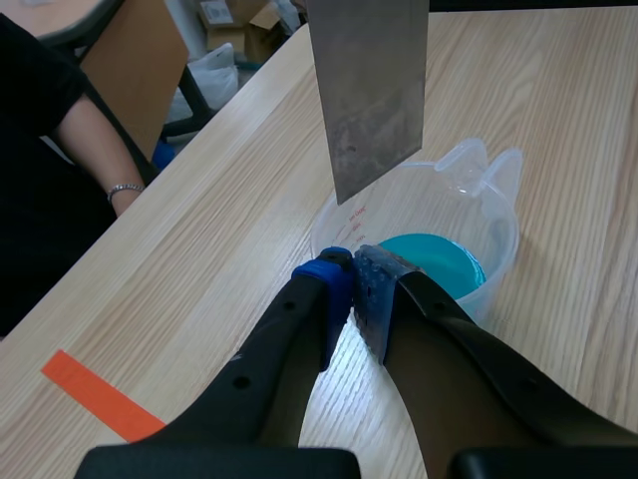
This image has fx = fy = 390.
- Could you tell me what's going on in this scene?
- A black gripper with blue on its fingertips is in front of a clear cup that has teal contents, and a flat metal plate hangs down just behind the fingertips. A person dressed in black sits off to the left, with cardboard boxes and a pale bag in the background.
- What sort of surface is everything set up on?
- A light wood-grain tabletop
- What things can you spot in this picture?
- I can see a clear plastic cup with something teal inside, a flat grey metal plate, a strip of orange tape, black gripper fingers and part of a person in black.
- How far back from the lens is the spot at (55, 362)?
- roughly 0.300 metres
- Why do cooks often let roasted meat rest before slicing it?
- Resting helps the meat hold on to its juices when it is cut.
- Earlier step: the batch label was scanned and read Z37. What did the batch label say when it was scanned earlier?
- Z37
- Compute the depth of the spot at (521, 306) in camera coordinates.
- roughly 0.237 metres
- From the camera's point of view, which is nearer: the liquid at (434, 262) or the cup at (498, 200)?
- the cup
- Find the depth of the spot at (80, 28).
- roughly 0.907 metres
